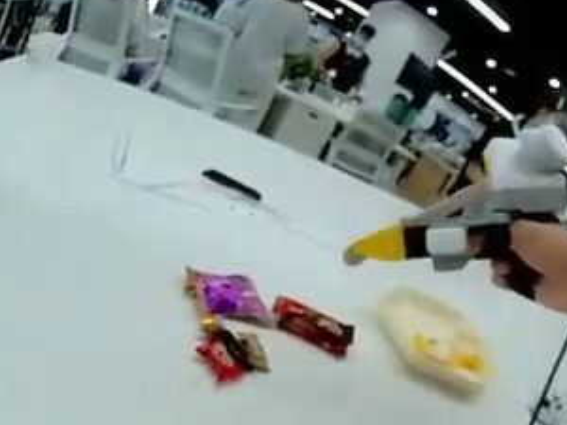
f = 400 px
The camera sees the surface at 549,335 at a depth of 83.0cm.
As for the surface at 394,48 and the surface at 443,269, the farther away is the surface at 394,48.
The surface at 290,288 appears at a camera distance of 51.9cm.
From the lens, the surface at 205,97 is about 185.0cm away.
